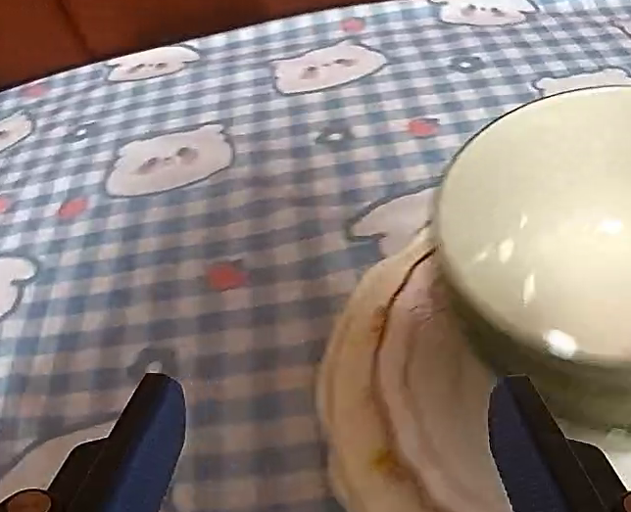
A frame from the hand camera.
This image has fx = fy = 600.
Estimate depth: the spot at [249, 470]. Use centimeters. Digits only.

26.1

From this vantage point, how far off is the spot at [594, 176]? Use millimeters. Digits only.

201

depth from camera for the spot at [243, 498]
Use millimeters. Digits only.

251

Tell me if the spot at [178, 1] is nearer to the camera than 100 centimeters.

Yes.

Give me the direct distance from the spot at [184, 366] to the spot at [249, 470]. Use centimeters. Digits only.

7.1

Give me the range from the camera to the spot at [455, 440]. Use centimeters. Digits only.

20.3

